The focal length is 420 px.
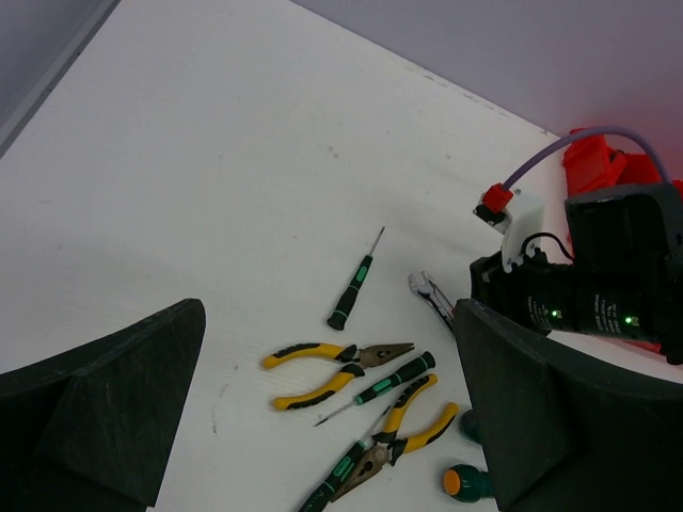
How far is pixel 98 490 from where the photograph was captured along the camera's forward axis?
8.8 centimetres

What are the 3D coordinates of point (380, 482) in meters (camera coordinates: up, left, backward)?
(-0.209, -0.035, -0.393)

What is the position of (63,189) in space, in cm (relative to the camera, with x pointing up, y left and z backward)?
(6.9, 26.5, -39.0)

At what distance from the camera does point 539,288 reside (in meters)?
0.36

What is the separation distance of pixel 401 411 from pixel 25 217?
1.295 feet

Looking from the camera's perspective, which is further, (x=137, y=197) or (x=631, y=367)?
(x=631, y=367)

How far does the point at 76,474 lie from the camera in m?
0.08

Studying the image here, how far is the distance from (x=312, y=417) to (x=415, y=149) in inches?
14.92

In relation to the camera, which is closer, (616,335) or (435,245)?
(616,335)

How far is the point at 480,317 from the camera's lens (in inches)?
4.82

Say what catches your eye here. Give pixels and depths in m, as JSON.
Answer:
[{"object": "green-black screwdriver", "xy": [394, 378], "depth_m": 0.428}]

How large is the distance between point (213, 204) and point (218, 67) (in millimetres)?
193

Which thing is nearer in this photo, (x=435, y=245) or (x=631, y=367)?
(x=435, y=245)

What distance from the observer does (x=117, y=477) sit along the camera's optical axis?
94 millimetres

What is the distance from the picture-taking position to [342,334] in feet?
1.43

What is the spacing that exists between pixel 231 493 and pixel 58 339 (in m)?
0.19

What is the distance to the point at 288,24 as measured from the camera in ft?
1.92

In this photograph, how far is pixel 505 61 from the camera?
62.4cm
